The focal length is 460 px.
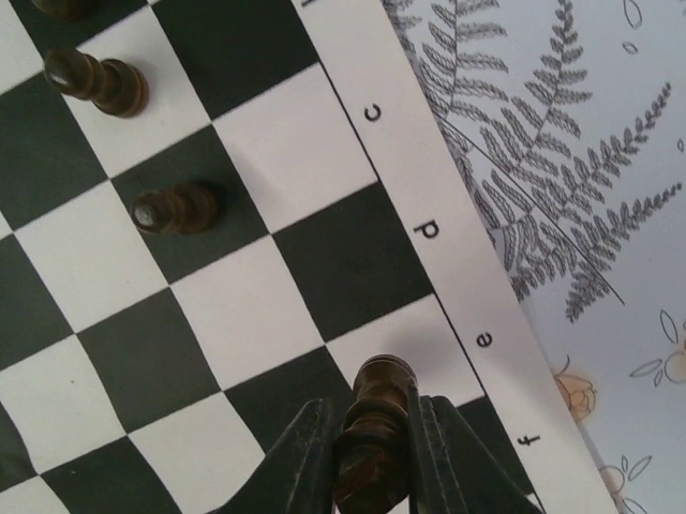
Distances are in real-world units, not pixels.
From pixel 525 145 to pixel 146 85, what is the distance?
113 millimetres

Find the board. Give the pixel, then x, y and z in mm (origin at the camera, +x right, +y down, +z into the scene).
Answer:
(97, 258), at (-77, 1, 149)

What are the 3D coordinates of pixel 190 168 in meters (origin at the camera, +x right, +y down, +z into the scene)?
(-0.046, -0.027, 0.141)

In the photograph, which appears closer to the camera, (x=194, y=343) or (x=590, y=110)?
(x=590, y=110)

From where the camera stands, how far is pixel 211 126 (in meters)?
0.139

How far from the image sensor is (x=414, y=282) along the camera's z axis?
0.138 meters

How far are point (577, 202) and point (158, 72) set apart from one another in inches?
5.08

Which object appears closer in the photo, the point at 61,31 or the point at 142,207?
the point at 142,207

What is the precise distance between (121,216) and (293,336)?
0.065m

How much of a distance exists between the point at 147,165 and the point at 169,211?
3.2 centimetres

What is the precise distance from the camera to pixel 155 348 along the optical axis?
0.495 ft

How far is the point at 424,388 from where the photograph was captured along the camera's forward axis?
142 millimetres

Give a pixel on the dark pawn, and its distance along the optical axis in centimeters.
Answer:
(173, 207), 12.1 centimeters

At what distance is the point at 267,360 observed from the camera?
14.7 centimetres

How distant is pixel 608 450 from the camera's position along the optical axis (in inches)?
5.49

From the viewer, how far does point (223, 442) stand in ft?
0.502

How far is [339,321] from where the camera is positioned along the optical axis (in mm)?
142

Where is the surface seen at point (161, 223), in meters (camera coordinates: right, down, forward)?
(-0.046, -0.009, 0.119)

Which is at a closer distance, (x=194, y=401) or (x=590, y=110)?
(x=590, y=110)
